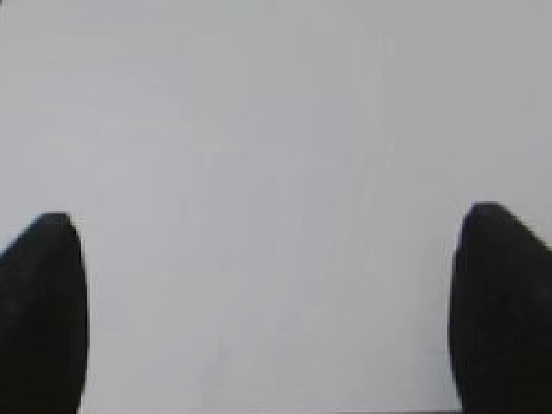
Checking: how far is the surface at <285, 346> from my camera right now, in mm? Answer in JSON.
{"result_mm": 334}
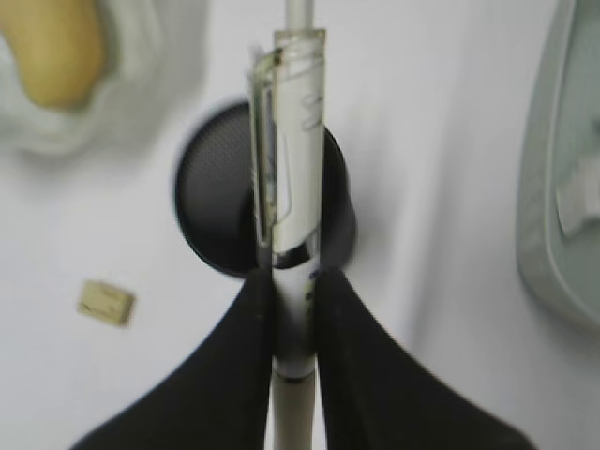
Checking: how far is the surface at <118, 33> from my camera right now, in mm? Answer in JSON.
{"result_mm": 343}
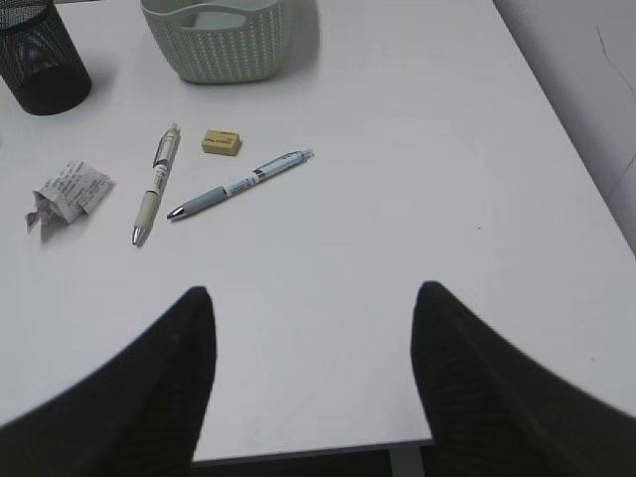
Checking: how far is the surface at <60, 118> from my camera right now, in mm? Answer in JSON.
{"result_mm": 511}
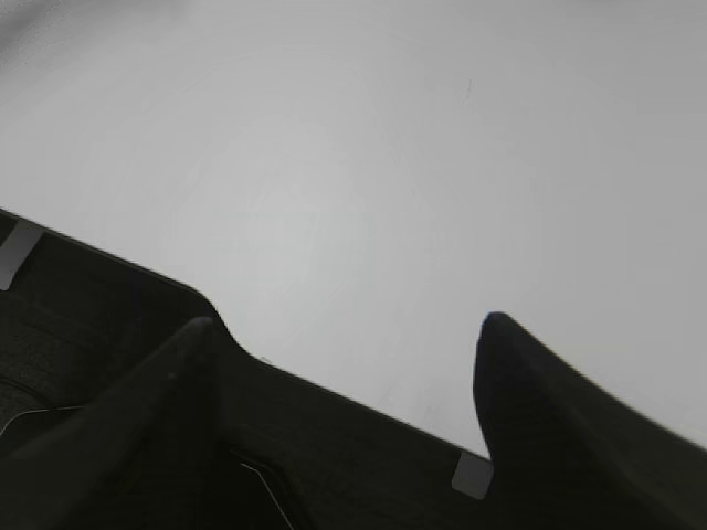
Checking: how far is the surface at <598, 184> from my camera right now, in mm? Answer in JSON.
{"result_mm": 350}
